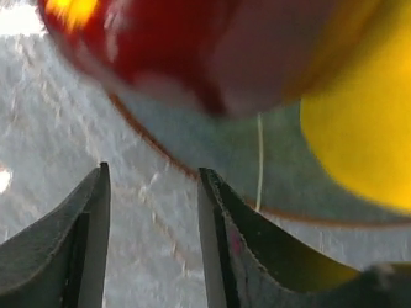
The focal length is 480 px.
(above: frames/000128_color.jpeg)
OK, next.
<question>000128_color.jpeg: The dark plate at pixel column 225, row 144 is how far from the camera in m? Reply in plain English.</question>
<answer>The range from the camera to the dark plate at pixel column 225, row 144 is 0.182 m.</answer>
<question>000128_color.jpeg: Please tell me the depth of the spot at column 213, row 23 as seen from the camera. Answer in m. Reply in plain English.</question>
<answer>The camera sees the spot at column 213, row 23 at a depth of 0.089 m.</answer>
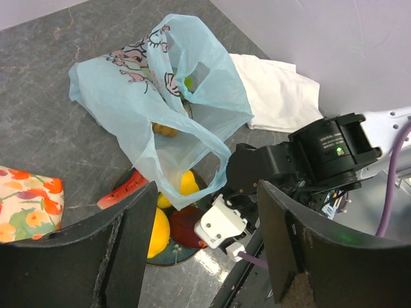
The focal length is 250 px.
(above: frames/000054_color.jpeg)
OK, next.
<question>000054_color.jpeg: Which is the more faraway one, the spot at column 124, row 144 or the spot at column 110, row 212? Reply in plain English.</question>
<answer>Ranking the spot at column 124, row 144 and the spot at column 110, row 212 by depth, the farther comes out as the spot at column 124, row 144.</answer>
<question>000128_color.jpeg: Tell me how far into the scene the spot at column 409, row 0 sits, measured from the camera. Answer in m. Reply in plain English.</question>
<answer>The spot at column 409, row 0 has a depth from the camera of 0.125 m.</answer>
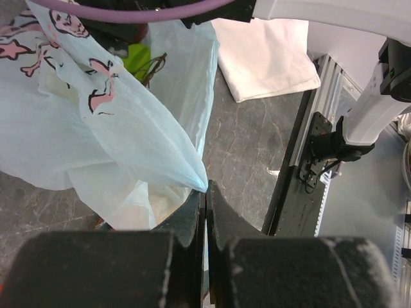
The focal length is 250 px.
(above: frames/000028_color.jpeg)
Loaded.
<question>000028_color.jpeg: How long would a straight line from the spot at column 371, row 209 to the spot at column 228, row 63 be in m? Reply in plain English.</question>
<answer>From the spot at column 371, row 209 to the spot at column 228, row 63 it is 0.596 m.</answer>
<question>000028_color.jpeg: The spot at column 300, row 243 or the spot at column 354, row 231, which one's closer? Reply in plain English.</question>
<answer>For the spot at column 354, row 231 versus the spot at column 300, row 243, closer to the camera is the spot at column 300, row 243.</answer>
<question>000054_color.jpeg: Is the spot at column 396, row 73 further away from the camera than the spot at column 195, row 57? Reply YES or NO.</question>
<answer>YES</answer>
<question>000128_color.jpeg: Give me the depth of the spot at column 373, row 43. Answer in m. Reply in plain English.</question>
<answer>Seen from the camera, the spot at column 373, row 43 lies at a depth of 0.123 m.</answer>
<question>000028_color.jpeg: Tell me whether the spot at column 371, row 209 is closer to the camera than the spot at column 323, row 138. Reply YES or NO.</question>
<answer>NO</answer>
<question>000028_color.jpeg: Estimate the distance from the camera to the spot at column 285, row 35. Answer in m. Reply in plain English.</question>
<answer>The distance from the camera to the spot at column 285, row 35 is 0.595 m.</answer>
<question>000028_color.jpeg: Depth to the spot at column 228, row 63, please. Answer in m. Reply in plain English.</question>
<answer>The depth at the spot at column 228, row 63 is 0.519 m.</answer>
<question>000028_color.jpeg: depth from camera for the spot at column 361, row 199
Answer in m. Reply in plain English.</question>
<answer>The estimated depth of the spot at column 361, row 199 from the camera is 0.713 m.</answer>
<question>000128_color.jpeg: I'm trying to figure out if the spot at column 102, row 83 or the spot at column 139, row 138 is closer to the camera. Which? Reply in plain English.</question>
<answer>Of the spot at column 102, row 83 and the spot at column 139, row 138, the camera is closer to the spot at column 102, row 83.</answer>
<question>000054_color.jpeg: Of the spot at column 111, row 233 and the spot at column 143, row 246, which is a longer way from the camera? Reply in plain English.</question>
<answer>Measured from the camera, the farther of the spot at column 111, row 233 and the spot at column 143, row 246 is the spot at column 143, row 246.</answer>
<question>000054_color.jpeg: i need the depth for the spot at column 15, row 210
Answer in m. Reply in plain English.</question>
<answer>From the lens, the spot at column 15, row 210 is about 0.389 m away.</answer>
